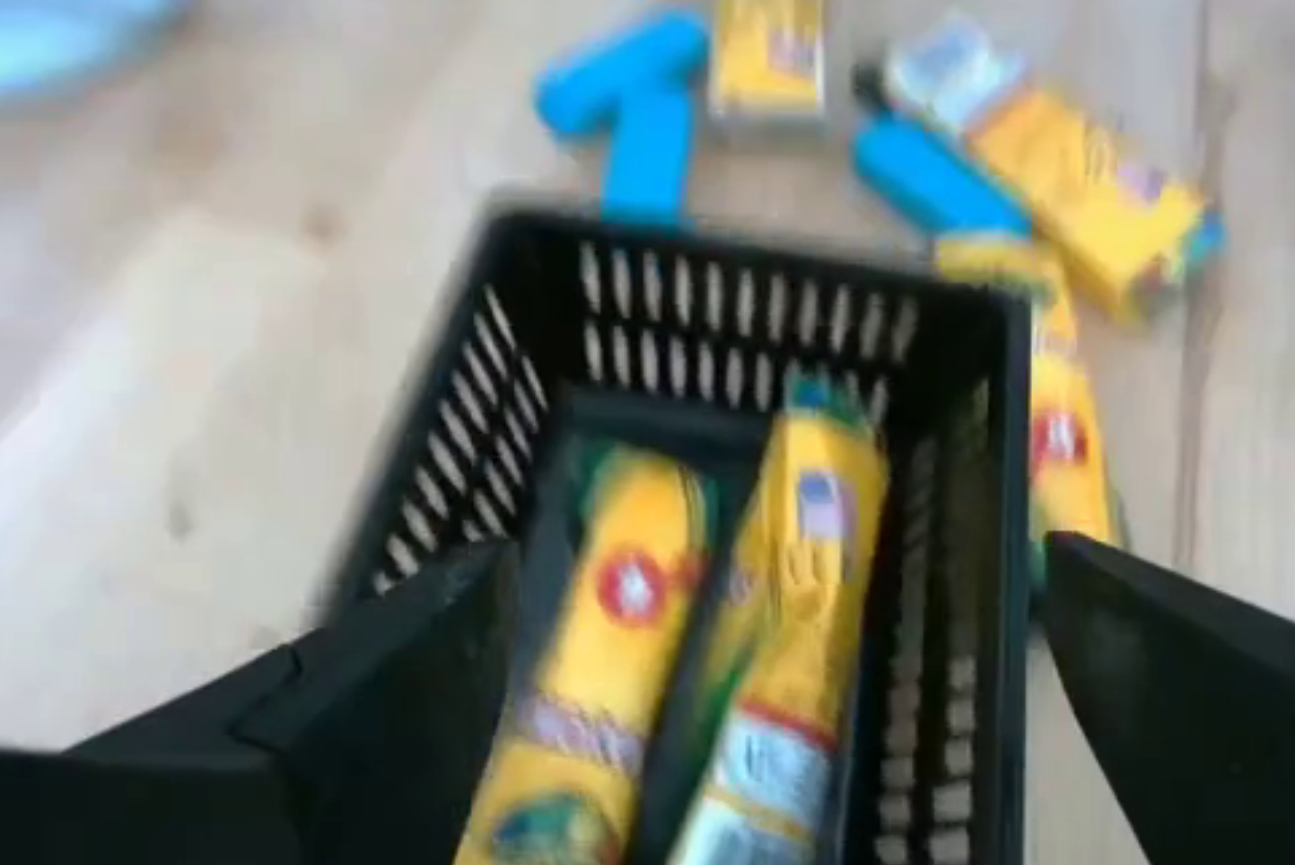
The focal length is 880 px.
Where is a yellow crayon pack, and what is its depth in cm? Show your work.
Location: (1132, 227)
Edge pixels: (929, 36), (1184, 281)
Span in the image = √((1184 - 929)² + (281 - 36)²) = 354 px
Actual span ≈ 10.7 cm
Distance from the camera = focal length × actual span / span in the image = 880 × 10.7 / 354 = 26.6 cm
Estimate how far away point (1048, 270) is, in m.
0.233
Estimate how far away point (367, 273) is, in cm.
24.5
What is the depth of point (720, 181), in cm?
26.7
